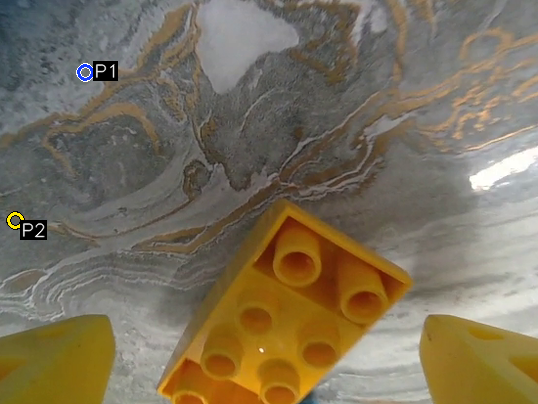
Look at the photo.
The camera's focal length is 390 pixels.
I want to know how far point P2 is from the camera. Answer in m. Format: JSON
{"answer_m": 0.104}
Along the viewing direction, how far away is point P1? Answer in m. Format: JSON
{"answer_m": 0.086}
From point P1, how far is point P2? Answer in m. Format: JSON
{"answer_m": 0.048}
